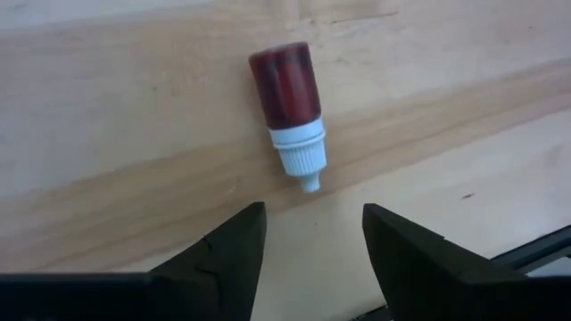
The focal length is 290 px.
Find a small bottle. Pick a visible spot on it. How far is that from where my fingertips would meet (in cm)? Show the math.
Where the fingertips would meet: pixel (314, 213), depth ~ 11.0 cm
Small bottle: pixel (280, 65), depth ~ 8.0 cm
Forward = object depth - fingertip depth = 8.0 - 11.0 = -3.0 cm
Right of the fingertips ~ -1.2 cm
Down from the fingertips ~ -4.6 cm
Distance = sqrt(forward**2 + right**2 + down**2) = sqrt((-3.0)**2 + (-1.2)**2 + (-4.6)**2) = 5.6 cm
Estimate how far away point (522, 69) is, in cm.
12.2
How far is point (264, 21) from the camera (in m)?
0.089
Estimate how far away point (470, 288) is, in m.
0.053
